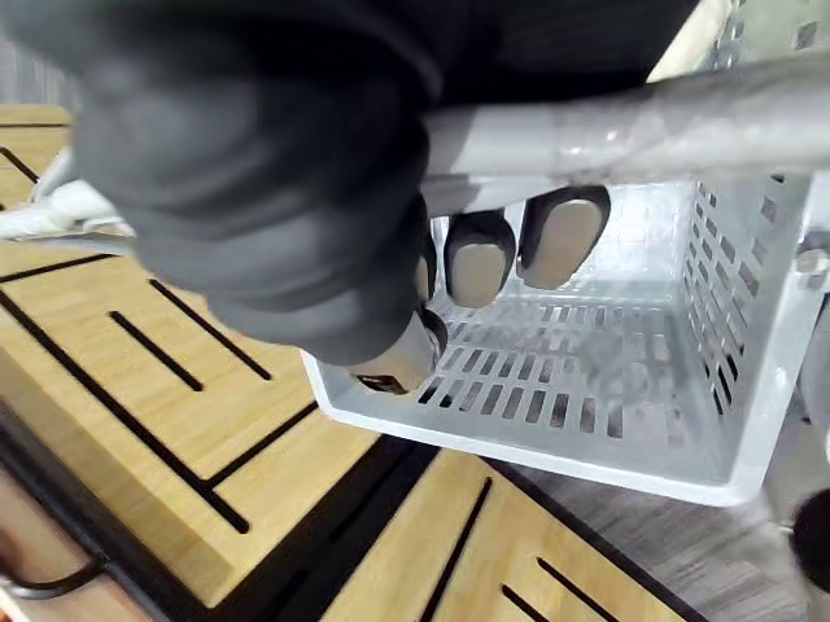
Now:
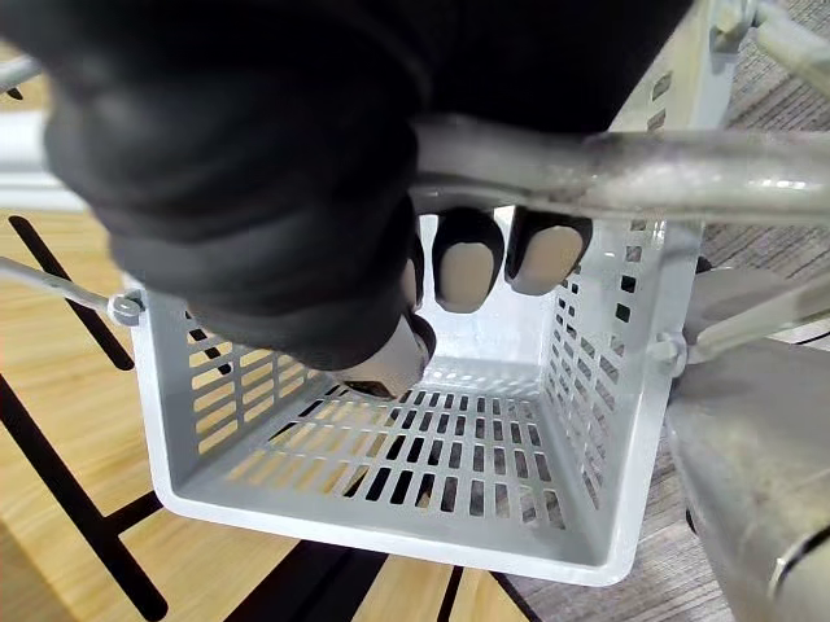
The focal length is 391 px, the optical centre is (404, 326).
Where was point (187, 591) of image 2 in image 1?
[265, 517]
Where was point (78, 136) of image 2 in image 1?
on the gripper
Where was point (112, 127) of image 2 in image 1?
on the gripper
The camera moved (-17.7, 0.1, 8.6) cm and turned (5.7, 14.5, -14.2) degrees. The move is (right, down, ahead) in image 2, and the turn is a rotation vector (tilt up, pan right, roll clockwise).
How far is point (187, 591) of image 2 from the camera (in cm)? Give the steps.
Same point in image 1: (265, 517)
Lens distortion: small
Corrected for the turn = (265, 517) rotated by (-5.7, -14.5, 14.2) degrees = (67, 540)
Shift in x = 67 - 187 = -120 px
Pixels from centre = 67 - 404 = -337 px
Depth = (focal length · move right - pixels from centre · move ahead) / shift = (391 · (-17.7) - (-337) · 8.6) / (-120) = (-6920.7 - (-2898.2)) / (-120) = -4022.5 / (-120) = 33.5 cm
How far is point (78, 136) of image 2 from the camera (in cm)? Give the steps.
Same point in image 1: it moves with the camera, so can't triangulate
Depth by eye ≈ 4.3 cm
